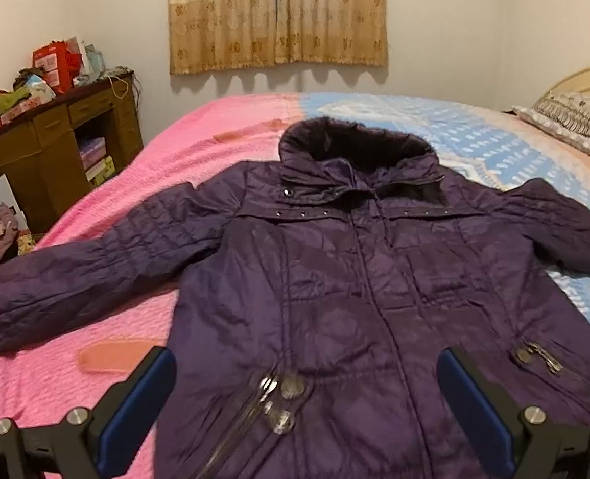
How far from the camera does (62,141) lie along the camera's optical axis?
1150 mm

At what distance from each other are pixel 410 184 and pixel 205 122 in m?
0.612

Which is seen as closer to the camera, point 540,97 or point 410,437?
point 410,437

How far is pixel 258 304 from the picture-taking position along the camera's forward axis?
0.250m

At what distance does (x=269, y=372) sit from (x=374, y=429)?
3.17 inches

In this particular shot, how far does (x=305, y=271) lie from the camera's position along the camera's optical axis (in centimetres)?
27.8

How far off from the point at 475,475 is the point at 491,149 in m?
0.765

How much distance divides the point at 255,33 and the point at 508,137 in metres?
1.558

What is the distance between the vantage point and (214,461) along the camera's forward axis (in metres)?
0.140

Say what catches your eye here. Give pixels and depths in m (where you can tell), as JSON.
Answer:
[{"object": "bed", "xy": [32, 398]}, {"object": "wooden desk", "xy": [58, 152], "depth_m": 1.135}, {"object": "zip pocket", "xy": [242, 428], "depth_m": 0.161}, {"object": "purple quilted jacket", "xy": [354, 321], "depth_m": 0.226}]

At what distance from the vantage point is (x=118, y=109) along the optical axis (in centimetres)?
163.4

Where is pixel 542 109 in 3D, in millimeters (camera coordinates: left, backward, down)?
(-1221, -1105, -679)

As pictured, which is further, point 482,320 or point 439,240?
point 439,240

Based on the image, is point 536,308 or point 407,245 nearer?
point 536,308

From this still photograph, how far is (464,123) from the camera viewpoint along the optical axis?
869 millimetres

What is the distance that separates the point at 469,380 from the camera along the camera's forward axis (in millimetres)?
77

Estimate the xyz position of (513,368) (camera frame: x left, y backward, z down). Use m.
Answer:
(-0.162, -0.177, 0.093)

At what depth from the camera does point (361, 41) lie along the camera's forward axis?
1641 millimetres
